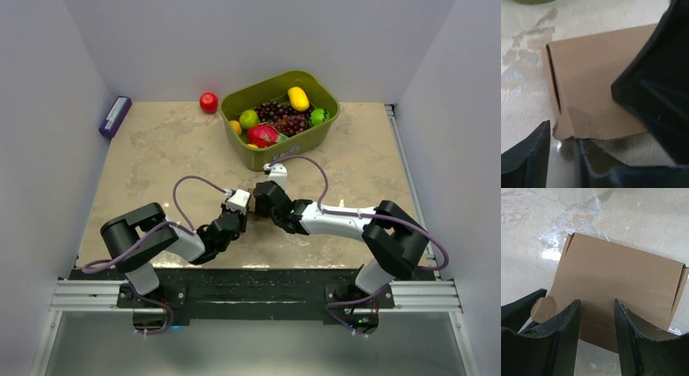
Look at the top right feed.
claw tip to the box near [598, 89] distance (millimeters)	40
